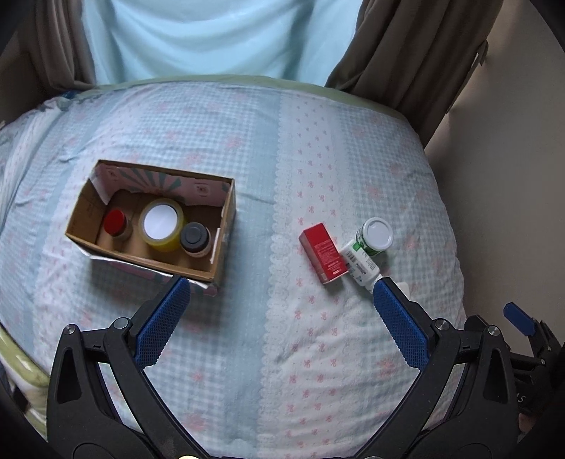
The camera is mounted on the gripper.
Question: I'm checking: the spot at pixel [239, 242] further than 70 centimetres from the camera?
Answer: nope

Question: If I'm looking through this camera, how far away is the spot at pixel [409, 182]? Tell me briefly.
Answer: Estimated at 53 centimetres.

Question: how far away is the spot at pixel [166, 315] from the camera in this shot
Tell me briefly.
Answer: Depth: 8 centimetres.

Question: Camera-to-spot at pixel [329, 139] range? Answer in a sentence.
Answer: It's roughly 55 centimetres from the lens.

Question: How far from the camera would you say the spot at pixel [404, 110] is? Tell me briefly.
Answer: 73 centimetres from the camera.

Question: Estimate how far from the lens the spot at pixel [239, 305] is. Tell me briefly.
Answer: Depth: 35 centimetres.

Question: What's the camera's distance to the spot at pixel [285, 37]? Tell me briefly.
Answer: Somewhere near 67 centimetres.

